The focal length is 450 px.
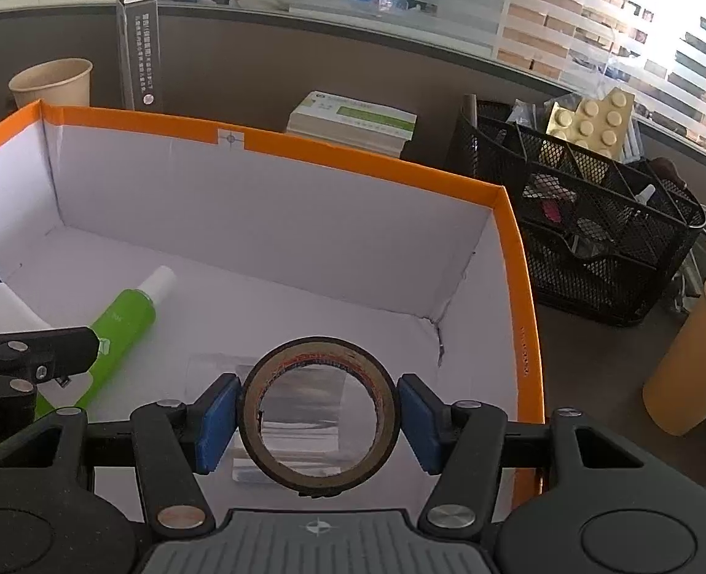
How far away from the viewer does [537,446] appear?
88mm

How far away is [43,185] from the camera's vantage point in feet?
0.83

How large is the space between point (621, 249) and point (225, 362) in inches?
10.67

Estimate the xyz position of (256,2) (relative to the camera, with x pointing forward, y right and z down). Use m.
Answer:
(0.324, -0.076, -0.237)

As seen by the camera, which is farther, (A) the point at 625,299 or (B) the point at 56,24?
(B) the point at 56,24

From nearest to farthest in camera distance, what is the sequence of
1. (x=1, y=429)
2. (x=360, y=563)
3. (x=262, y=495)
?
(x=360, y=563) < (x=1, y=429) < (x=262, y=495)

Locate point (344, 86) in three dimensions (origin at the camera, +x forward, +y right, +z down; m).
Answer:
(0.355, -0.005, -0.166)

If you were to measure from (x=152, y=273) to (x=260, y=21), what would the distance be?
232 mm

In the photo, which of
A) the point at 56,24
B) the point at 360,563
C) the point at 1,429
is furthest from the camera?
the point at 56,24

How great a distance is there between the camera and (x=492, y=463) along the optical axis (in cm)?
7.3

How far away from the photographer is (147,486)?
0.06 meters

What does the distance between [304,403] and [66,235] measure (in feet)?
0.69

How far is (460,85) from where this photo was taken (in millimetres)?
334

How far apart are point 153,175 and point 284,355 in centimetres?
16.5

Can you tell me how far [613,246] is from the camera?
0.29 m

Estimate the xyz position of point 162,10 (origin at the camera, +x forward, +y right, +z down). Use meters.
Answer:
(0.330, -0.166, -0.248)

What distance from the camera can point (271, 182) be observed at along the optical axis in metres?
0.23

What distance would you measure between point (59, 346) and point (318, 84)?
30.2 cm

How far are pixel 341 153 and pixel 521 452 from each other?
16.7 cm

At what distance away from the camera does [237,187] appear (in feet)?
0.78

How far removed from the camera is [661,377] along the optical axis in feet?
0.83

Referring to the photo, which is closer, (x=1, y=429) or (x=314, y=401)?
(x=1, y=429)

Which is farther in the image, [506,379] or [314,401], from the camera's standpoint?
[314,401]
